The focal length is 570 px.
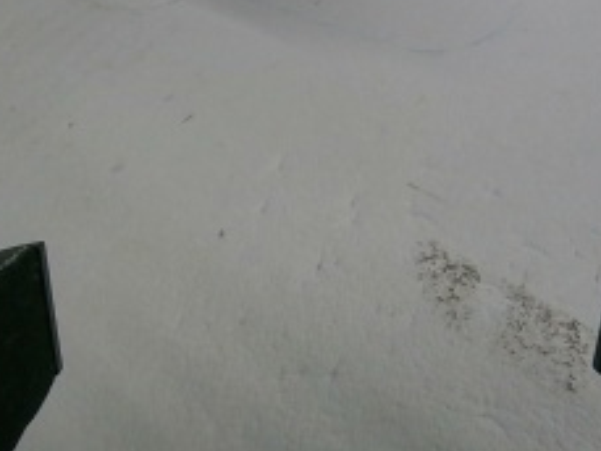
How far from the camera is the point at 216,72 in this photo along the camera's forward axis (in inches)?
8.84

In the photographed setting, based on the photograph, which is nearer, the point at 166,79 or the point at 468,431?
the point at 468,431

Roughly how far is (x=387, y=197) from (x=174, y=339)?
0.259 feet

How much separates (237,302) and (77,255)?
2.10 inches

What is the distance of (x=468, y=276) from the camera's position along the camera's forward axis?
0.164 metres

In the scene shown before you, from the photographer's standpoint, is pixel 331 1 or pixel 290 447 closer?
pixel 290 447

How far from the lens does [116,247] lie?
0.173 meters

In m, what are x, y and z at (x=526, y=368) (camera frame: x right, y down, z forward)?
(0.057, 0.036, 0.147)

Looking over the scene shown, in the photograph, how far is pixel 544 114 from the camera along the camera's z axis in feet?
0.672

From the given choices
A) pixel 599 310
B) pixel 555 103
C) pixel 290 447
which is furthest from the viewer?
pixel 555 103

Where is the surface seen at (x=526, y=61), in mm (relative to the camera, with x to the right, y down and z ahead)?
(85, -62, 223)

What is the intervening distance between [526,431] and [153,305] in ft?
0.333

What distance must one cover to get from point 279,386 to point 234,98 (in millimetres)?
115

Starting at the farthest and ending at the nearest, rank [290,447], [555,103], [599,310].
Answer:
1. [555,103]
2. [599,310]
3. [290,447]

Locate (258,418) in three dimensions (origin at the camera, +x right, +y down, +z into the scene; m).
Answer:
(-0.011, 0.048, 0.140)

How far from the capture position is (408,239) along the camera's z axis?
17.3 cm

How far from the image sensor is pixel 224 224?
0.178 m

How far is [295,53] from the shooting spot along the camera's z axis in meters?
0.230

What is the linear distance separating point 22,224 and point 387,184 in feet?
0.389

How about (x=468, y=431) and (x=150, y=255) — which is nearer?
(x=468, y=431)

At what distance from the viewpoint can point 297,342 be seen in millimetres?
152

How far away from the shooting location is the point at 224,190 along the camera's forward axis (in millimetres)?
186

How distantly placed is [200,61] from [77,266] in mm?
102
